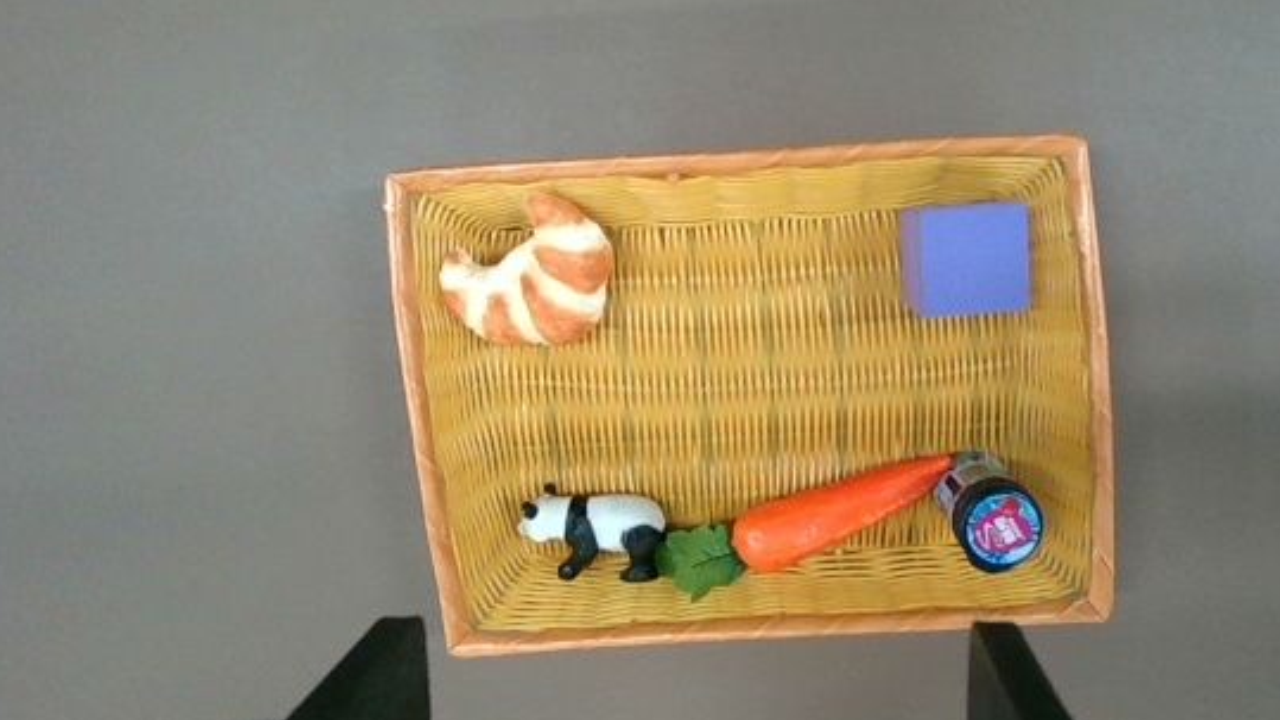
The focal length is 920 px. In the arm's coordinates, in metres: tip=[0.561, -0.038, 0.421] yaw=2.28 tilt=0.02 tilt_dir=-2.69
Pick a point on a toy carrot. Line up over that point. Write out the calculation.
Toy carrot: pixel (829, 509)
Spot straight below the gripper: (738, 379)
Gap right in the picture ≈ 0.055 m
Gap up in the picture ≈ -0.079 m
Picture right, in the arm's axes = (cos(yaw), sin(yaw)) = (cos(2.28), sin(2.28)) = (-0.651, 0.759)
Picture up, in the arm's axes = (-sin(yaw), cos(yaw)) = (-0.759, -0.651)
Move = gap right × picture right + gap up × picture up = 0.055 × (-0.651, 0.759) + (-0.079) × (-0.759, -0.651) = (0.024, 0.093) m
Target = tip + move = (0.561, -0.038) + (0.024, 0.093) = (0.585, 0.055) m
Distance to move = √(0.024² + 0.093²) = 0.096 m
Lined up before moving (within 0.02 m)? 0.096 ≥ 0.02, so no
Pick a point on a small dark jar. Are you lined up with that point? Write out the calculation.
Small dark jar: pixel (993, 514)
Spot straight below the gripper: (738, 379)
Gap right in the picture ≈ 0.141 m
Gap up in the picture ≈ -0.068 m
Picture right, in the arm's axes = (cos(yaw), sin(yaw)) = (cos(2.28), sin(2.28)) = (-0.651, 0.759)
Picture up, in the arm's axes = (-sin(yaw), cos(yaw)) = (-0.759, -0.651)
Move = gap right × picture right + gap up × picture up = 0.141 × (-0.651, 0.759) + (-0.068) × (-0.759, -0.651) = (-0.040, 0.151) m
Target = tip + move = (0.561, -0.038) + (-0.040, 0.151) = (0.521, 0.113) m
Distance to move = √((-0.040)² + 0.151²) = 0.156 m
Lined up (within 0.02 m)? 0.156 ≥ 0.02, so no
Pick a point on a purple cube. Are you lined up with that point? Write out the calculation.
Purple cube: pixel (965, 257)
Spot straight below the gripper: (738, 379)
Gap right in the picture ≈ 0.130 m
Gap up in the picture ≈ 0.074 m
Picture right, in the arm's axes = (cos(yaw), sin(yaw)) = (cos(2.28), sin(2.28)) = (-0.651, 0.759)
Picture up, in the arm's axes = (-sin(yaw), cos(yaw)) = (-0.759, -0.651)
Move = gap right × picture right + gap up × picture up = 0.130 × (-0.651, 0.759) + 0.074 × (-0.759, -0.651) = (-0.141, 0.050) m
Target = tip + move = (0.561, -0.038) + (-0.141, 0.050) = (0.420, 0.012) m
Distance to move = √((-0.141)² + 0.050²) = 0.150 m
Lined up (within 0.02 m)? 0.150 ≥ 0.02, so no
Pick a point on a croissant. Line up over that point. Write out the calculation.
Croissant: pixel (535, 272)
Spot straight below the gripper: (738, 379)
Gap right in the picture ≈ -0.115 m
Gap up in the picture ≈ 0.070 m
Picture right, in the arm's axes = (cos(yaw), sin(yaw)) = (cos(2.28), sin(2.28)) = (-0.651, 0.759)
Picture up, in the arm's axes = (-sin(yaw), cos(yaw)) = (-0.759, -0.651)
Move = gap right × picture right + gap up × picture up = -0.115 × (-0.651, 0.759) + 0.070 × (-0.759, -0.651) = (0.022, -0.133) m
Target = tip + move = (0.561, -0.038) + (0.022, -0.133) = (0.583, -0.171) m
Distance to move = √(0.022² + (-0.133)²) = 0.135 m
Lined up before moving (within 0.02 m)? 0.135 ≥ 0.02, so no
